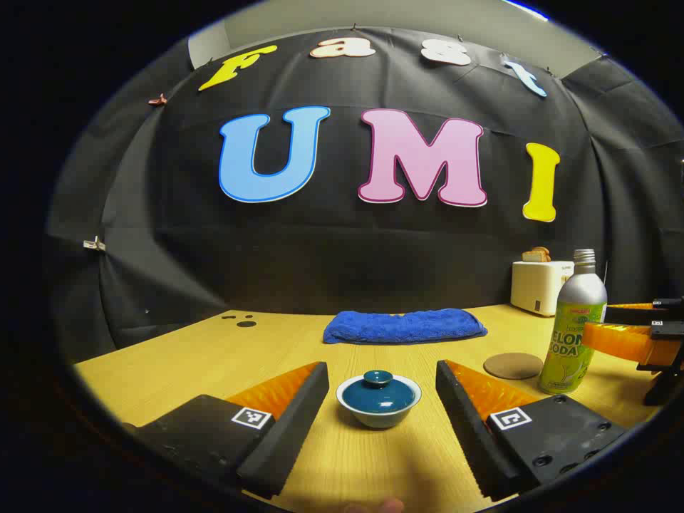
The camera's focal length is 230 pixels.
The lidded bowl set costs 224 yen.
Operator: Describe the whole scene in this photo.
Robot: A gripper with black and orange jaws reaches toward a lidded bowl on a light wooden table. A folded blue cloth, a bottle, a round brown coaster and a white toaster are also on the table. Behind them, colourful letters spelling "Fast UMI" hang on a black cloth backdrop.
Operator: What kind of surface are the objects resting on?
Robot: They are resting on a light wooden table.
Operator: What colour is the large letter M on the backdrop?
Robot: Pink
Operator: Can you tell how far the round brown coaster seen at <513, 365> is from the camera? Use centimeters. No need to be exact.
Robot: It's about 21 cm away.
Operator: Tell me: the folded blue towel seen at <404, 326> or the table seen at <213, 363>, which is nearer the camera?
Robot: That's the table.
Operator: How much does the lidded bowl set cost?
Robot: 224 yen
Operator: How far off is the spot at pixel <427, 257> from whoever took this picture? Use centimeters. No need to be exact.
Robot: 55 cm or so.
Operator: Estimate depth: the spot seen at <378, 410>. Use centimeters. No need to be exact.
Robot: Depth: 13 cm.
